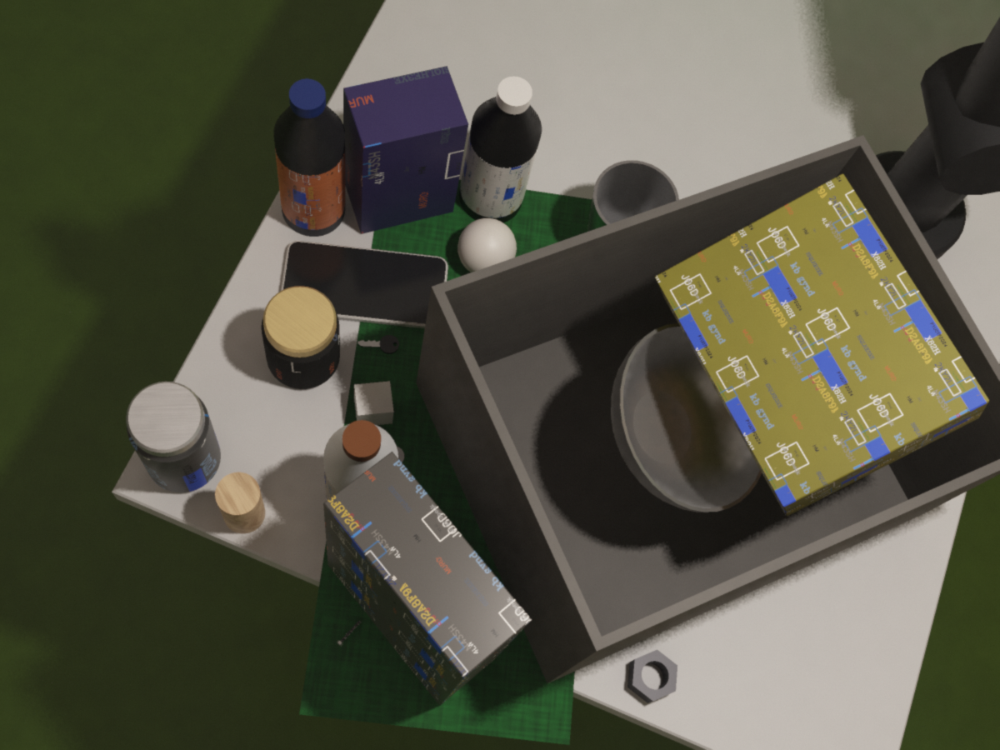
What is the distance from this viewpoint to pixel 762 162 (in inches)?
49.34

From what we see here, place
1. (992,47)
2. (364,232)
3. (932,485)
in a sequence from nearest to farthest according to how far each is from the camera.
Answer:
1. (992,47)
2. (932,485)
3. (364,232)

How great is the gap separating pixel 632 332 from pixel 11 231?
1105 millimetres

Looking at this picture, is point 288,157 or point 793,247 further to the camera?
point 288,157

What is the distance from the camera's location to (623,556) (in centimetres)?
108.4

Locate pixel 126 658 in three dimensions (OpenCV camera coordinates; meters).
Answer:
(-0.509, 0.387, 1.618)

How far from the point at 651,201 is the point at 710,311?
23.9cm

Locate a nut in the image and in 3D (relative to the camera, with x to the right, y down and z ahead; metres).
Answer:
[665,669], at (0.145, 0.258, 1.041)

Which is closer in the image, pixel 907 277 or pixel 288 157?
pixel 907 277

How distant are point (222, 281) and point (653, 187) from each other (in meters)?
0.901

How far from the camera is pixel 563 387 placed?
113.4cm

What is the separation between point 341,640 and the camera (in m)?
1.027

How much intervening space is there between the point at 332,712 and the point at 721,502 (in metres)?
0.374

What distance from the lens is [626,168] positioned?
1117mm

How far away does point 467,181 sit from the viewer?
3.740 ft

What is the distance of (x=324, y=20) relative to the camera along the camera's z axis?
2.012m

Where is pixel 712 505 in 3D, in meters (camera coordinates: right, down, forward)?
(0.176, 0.108, 0.983)

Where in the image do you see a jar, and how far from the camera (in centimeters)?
(301, 337), 102.3 centimeters

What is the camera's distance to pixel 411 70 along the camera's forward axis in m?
1.240
